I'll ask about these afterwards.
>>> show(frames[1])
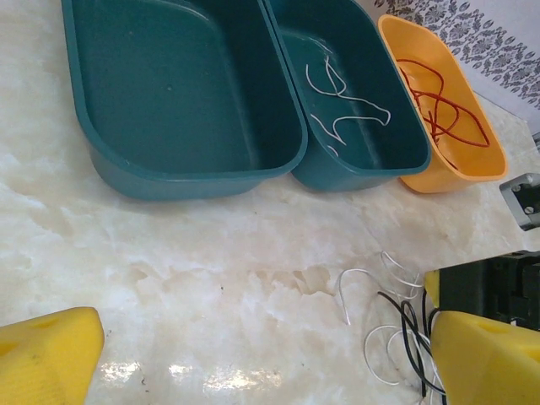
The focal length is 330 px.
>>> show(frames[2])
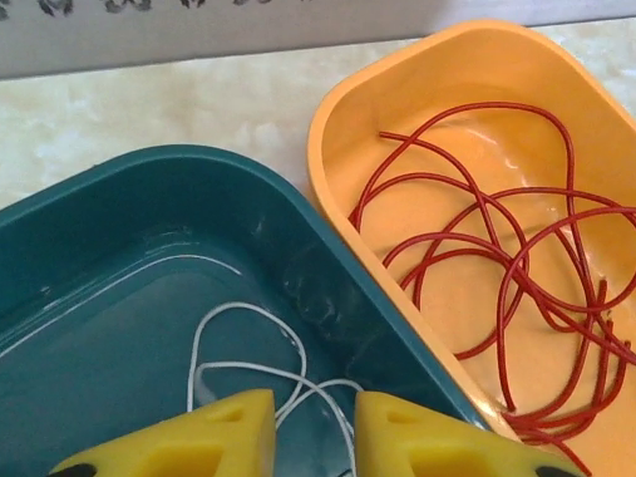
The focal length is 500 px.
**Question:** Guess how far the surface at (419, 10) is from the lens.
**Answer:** The surface at (419, 10) has a depth from the camera of 29.6 centimetres.

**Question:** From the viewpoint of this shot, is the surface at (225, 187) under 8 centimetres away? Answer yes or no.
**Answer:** no

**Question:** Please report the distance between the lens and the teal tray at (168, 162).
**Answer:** From the lens, the teal tray at (168, 162) is about 16.8 centimetres away.

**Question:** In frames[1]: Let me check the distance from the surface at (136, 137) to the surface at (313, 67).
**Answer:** As the crow flies, the surface at (136, 137) to the surface at (313, 67) is 25.2 centimetres.

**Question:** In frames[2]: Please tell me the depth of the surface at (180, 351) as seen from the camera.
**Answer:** The depth at the surface at (180, 351) is 20.4 centimetres.

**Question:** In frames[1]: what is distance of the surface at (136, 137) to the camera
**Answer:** The surface at (136, 137) is at a depth of 26.4 centimetres.

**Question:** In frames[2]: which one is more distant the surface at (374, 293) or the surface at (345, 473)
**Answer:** Between the surface at (374, 293) and the surface at (345, 473), the more distant from the lens is the surface at (345, 473).

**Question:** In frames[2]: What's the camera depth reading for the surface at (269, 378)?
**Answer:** Looking through the camera, the surface at (269, 378) is about 20.9 centimetres away.

